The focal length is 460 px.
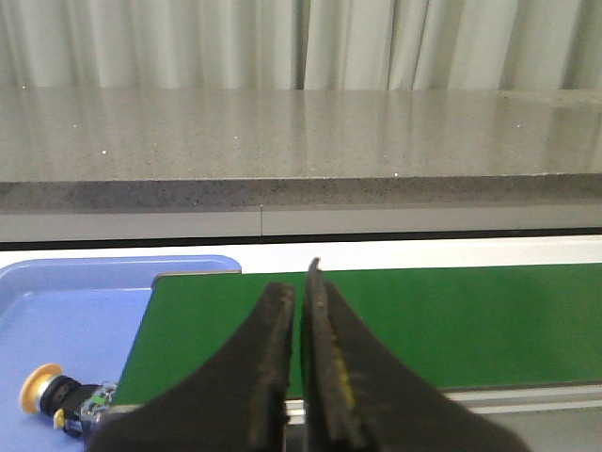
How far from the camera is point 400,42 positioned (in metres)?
1.11

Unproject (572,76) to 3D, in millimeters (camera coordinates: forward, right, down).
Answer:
(1196, 695, -330)

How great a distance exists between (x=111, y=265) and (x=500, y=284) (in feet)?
1.31

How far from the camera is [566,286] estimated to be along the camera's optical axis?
41.6 cm

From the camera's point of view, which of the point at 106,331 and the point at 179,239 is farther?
the point at 179,239

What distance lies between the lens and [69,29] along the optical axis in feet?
3.47

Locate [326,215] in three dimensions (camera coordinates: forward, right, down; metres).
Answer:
(0.615, 0.033, 0.013)

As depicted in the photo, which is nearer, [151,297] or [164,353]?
[164,353]

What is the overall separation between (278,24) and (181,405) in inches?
43.21

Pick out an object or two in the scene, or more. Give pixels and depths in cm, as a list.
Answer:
- green belt [423, 321]: 37.1 cm
- blue tray [66, 321]: 46.4 cm
- button [55, 396]: 34.8 cm

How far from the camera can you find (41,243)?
60.5cm

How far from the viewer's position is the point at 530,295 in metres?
0.41

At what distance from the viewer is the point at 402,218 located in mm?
628

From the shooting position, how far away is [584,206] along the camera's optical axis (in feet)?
2.12

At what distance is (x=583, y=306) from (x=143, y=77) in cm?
104.2

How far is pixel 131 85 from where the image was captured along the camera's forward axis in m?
1.13

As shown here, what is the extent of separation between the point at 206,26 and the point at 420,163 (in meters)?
0.68

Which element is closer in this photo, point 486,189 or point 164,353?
point 164,353
